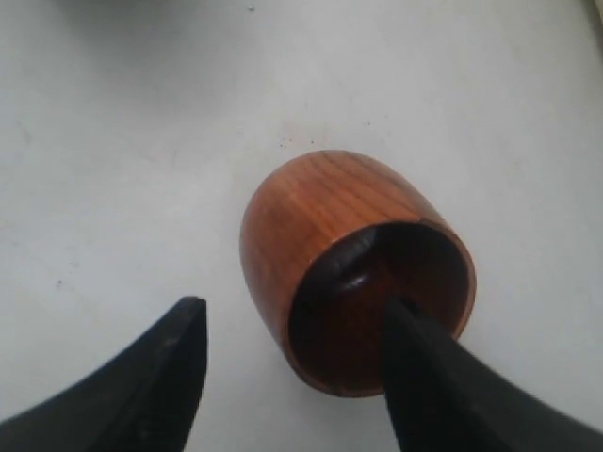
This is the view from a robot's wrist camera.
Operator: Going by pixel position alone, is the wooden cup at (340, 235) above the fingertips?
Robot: Yes.
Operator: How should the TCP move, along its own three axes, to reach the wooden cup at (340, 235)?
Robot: Right: 1.2 centimetres, then up: 1.8 centimetres, then forward: 1.9 centimetres.
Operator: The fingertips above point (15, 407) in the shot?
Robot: Yes.
